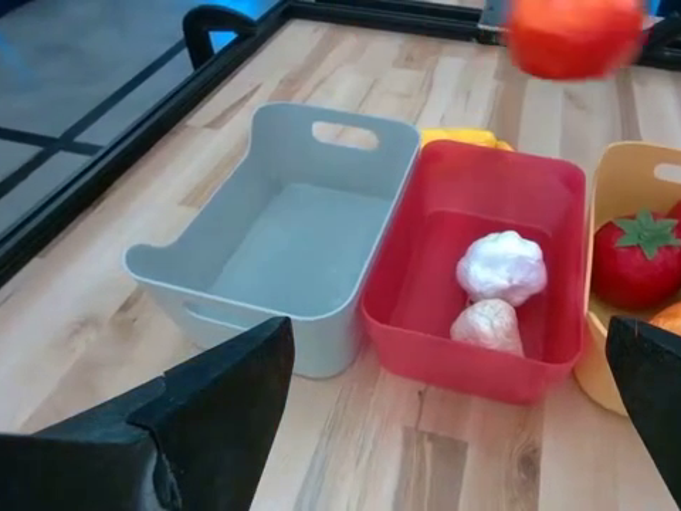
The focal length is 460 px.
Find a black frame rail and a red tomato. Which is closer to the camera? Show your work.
Black frame rail: at (677, 51), depth ≈ 61.2 cm
Red tomato: at (641, 253), depth ≈ 30.1 cm
Comparison: 30.1 < 61.2
Closer to the camera: red tomato
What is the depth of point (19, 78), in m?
2.180
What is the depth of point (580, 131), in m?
0.502
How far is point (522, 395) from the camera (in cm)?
27.4
